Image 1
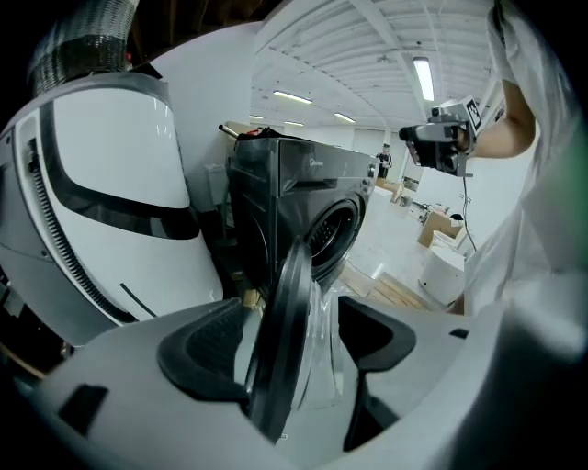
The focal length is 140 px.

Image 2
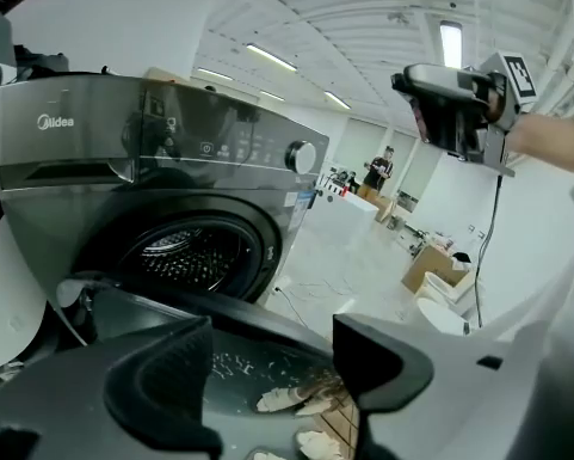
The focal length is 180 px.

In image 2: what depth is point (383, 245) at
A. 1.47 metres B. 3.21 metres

B

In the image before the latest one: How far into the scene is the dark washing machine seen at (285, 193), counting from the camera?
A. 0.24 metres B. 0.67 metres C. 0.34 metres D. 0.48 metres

C

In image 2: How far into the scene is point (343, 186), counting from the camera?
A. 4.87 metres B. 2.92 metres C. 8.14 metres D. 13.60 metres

B

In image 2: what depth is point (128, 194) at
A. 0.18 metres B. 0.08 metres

A

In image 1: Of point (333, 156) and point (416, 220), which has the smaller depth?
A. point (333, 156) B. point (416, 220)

A

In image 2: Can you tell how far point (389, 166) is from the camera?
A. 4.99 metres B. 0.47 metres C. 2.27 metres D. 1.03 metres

A

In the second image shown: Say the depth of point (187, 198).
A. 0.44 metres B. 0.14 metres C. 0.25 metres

C

